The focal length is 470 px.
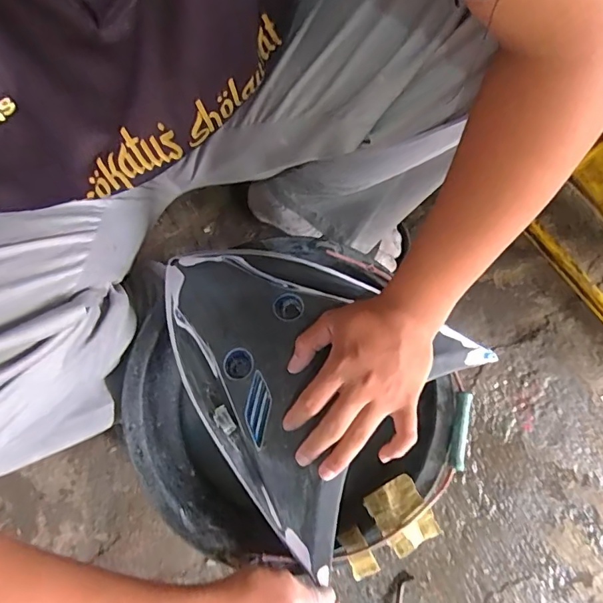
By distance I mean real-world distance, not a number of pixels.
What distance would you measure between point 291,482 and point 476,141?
1.044 feet

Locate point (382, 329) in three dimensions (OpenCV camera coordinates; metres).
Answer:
(0.070, 0.024, 0.402)

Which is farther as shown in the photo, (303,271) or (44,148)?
(303,271)

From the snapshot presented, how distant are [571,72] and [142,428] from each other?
447 mm

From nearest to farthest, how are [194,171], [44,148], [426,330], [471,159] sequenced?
[44,148]
[471,159]
[426,330]
[194,171]

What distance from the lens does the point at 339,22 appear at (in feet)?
1.22

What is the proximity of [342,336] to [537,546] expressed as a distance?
0.52m

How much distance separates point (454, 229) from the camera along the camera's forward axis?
1.177 feet

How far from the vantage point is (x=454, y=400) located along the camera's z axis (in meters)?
0.47

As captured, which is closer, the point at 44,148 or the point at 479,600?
the point at 44,148

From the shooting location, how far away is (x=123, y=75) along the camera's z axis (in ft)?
0.96

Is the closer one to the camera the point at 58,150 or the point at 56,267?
the point at 58,150

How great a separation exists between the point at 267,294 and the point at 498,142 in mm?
251

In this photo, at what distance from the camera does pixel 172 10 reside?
0.877 ft

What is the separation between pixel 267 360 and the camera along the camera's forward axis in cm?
44.1

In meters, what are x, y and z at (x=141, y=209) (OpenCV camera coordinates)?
(-0.177, -0.101, 0.516)

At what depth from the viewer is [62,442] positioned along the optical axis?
392 millimetres

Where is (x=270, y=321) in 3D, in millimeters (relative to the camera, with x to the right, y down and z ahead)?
(-30, 20, 455)

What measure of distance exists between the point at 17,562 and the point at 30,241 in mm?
217

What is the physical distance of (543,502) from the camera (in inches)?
27.22

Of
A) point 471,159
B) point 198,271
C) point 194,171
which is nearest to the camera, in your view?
point 471,159

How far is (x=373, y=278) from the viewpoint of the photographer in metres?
0.49

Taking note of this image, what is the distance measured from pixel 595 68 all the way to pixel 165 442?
1.574 ft
